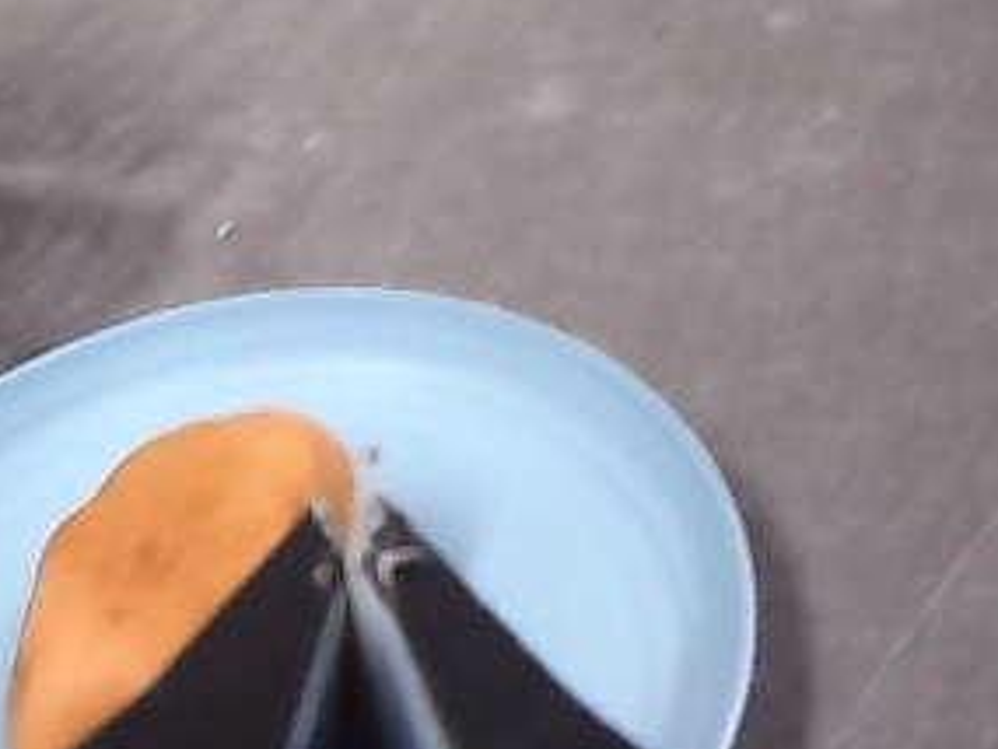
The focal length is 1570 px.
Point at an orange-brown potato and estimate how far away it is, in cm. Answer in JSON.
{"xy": [204, 498], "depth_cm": 28.6}
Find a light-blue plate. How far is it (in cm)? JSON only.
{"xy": [562, 488], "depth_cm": 34.4}
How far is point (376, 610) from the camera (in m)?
0.109
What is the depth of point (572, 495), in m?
0.342
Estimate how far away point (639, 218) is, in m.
0.437
